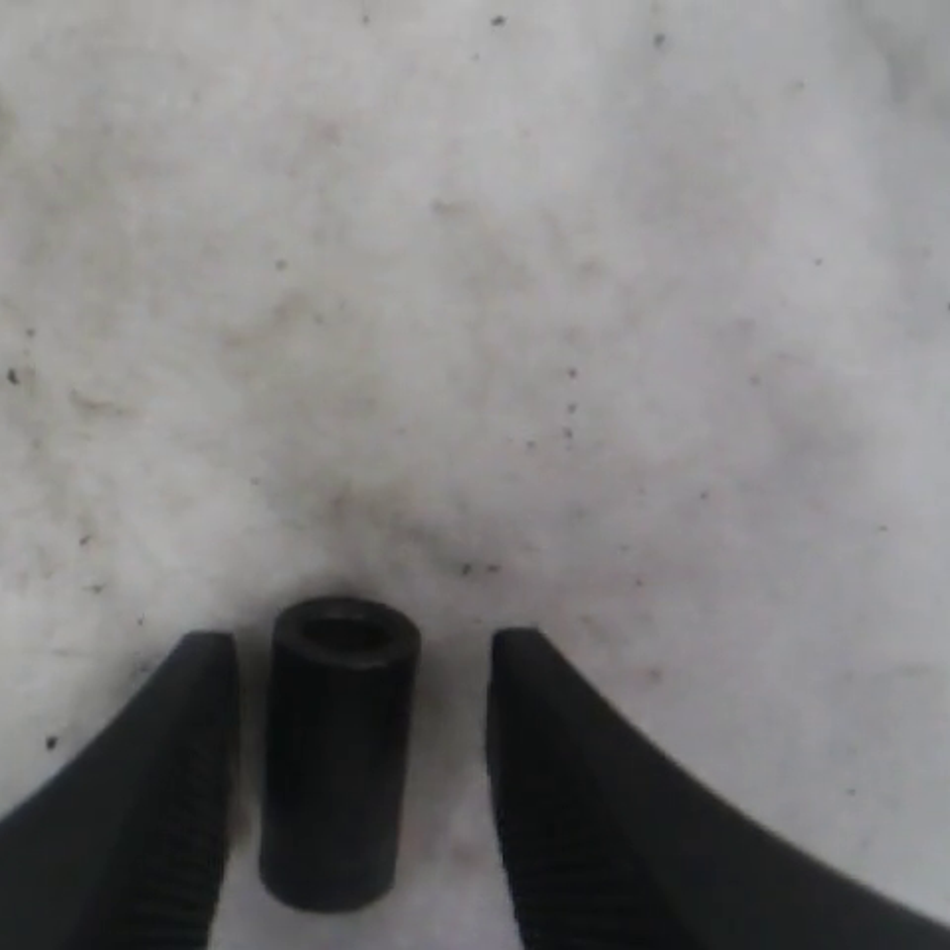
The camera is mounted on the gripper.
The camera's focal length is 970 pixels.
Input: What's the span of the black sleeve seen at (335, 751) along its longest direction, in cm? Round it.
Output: 4 centimetres
